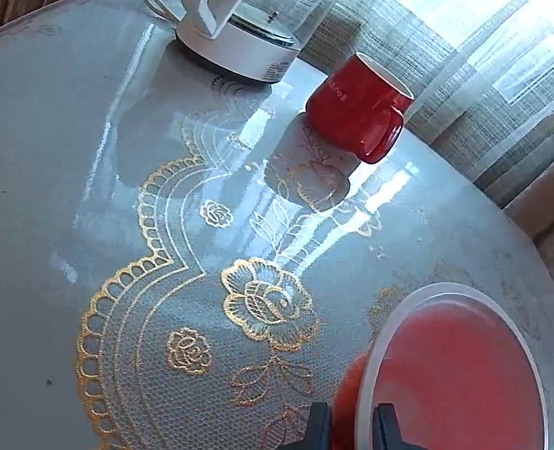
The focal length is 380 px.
What's the z-distance of the red mug at column 359, row 109 from the camera? A rough figure will do.
Answer: 14 inches
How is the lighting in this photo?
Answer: Bright daylight from behind the curtains, with glare on the table
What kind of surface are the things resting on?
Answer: They are on a table with a shiny covering decorated with golden flowers and scalloped lace patterns.
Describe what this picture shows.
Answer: A red mug, a white appliance with a handle and a red container with a translucent lid sit on a patterned table near sheer curtains, with dark gripper tips at the bottom edge.
Estimate the distance that separates the red mug at column 359, row 109 and the surface at column 125, row 215. A rough figure will do.
Answer: 10 inches
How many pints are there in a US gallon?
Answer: There are 8 US pints in a US gallon.
